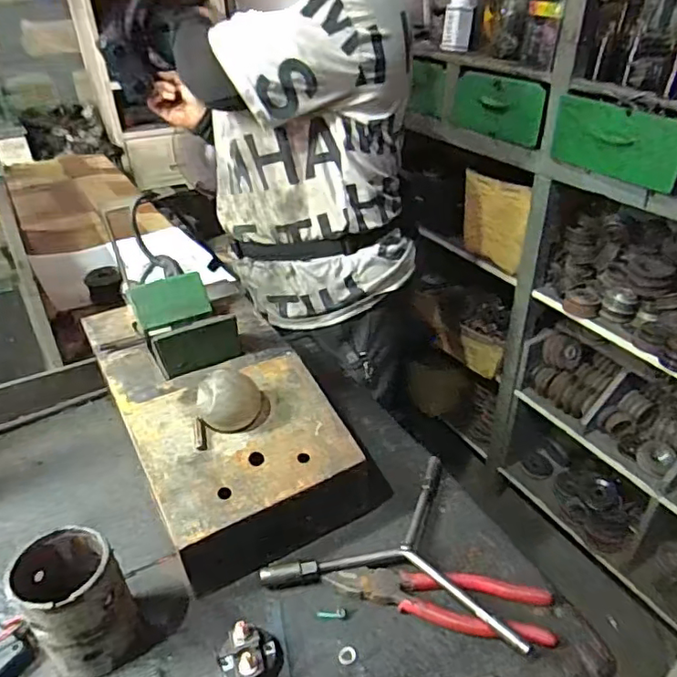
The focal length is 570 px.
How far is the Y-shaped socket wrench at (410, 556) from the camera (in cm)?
54.4
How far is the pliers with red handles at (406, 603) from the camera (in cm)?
49.1
